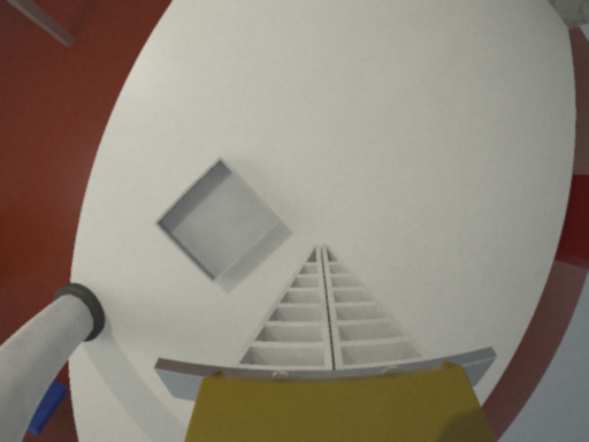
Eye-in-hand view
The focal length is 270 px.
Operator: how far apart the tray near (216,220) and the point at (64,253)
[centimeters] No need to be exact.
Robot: 142
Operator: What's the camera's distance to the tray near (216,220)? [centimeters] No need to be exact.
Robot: 32
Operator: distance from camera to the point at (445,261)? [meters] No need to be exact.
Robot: 0.39
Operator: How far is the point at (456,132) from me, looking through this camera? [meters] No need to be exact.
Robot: 0.37
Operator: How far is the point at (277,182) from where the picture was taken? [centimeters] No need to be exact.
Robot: 33
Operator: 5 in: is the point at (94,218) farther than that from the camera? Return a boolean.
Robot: True
